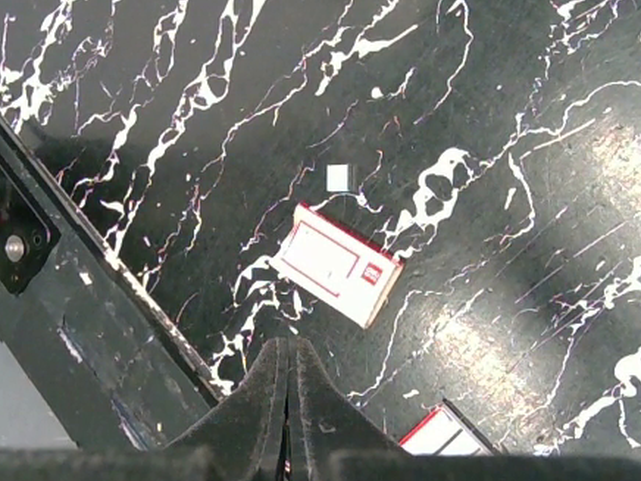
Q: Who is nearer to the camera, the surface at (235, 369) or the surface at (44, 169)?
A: Of the surface at (235, 369) and the surface at (44, 169), the shallower in depth is the surface at (235, 369).
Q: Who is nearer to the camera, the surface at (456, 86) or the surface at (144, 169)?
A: Of the surface at (456, 86) and the surface at (144, 169), the shallower in depth is the surface at (456, 86).
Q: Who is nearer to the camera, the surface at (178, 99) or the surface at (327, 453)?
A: Of the surface at (178, 99) and the surface at (327, 453), the shallower in depth is the surface at (327, 453).
